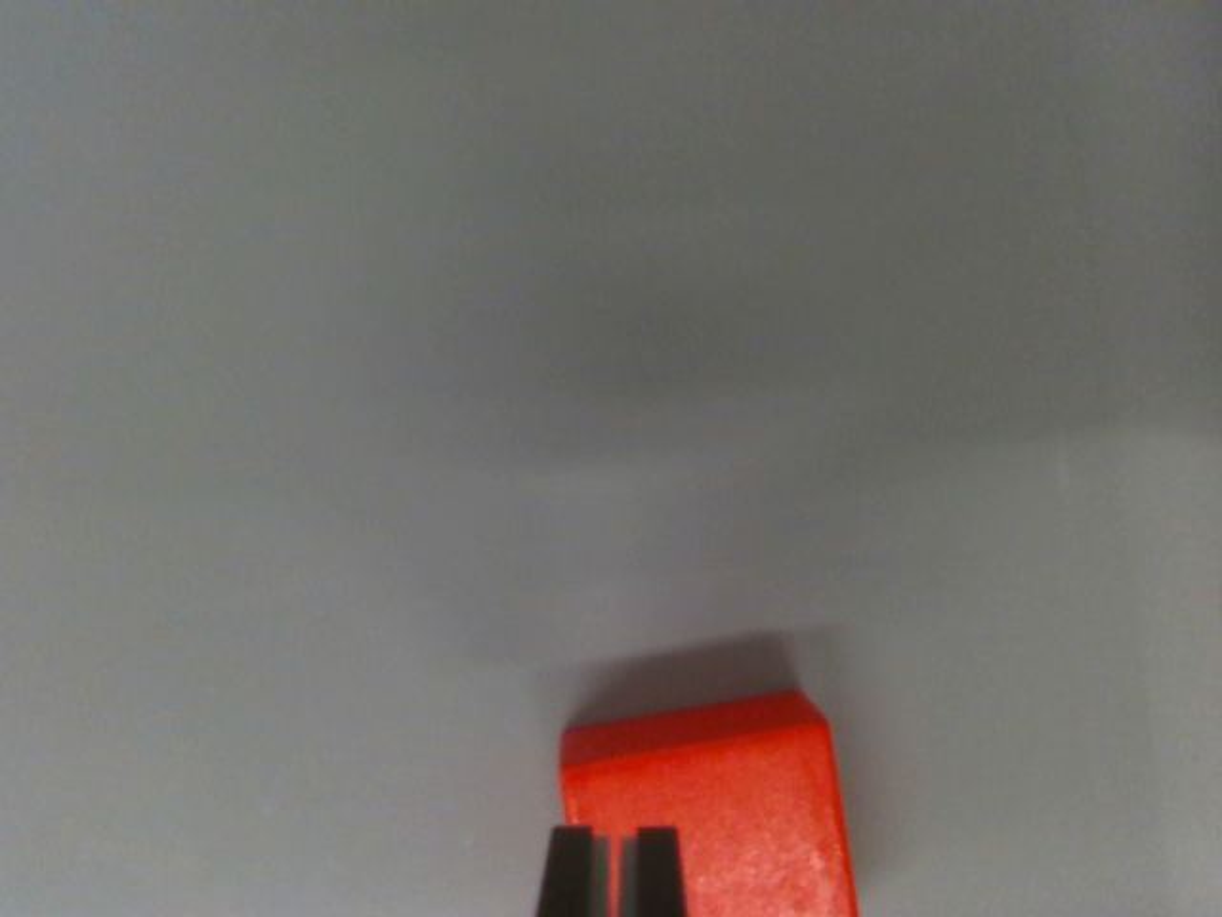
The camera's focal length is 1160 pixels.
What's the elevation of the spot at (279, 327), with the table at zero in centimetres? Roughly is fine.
About 0 cm
